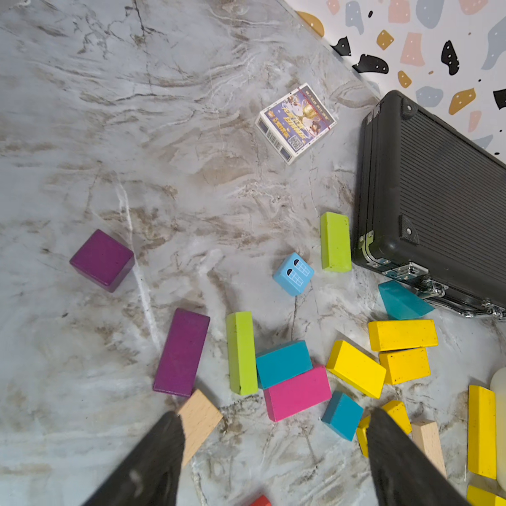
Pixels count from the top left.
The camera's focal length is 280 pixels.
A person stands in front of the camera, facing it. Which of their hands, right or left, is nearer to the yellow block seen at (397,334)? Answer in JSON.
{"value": "left"}
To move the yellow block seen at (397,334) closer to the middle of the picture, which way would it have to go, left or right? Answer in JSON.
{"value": "left"}
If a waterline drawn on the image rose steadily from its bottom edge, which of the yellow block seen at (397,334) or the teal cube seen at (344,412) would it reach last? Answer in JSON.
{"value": "the yellow block"}
